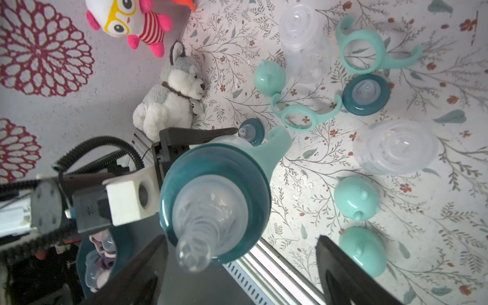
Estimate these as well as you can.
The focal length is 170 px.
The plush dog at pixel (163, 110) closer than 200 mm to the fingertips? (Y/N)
N

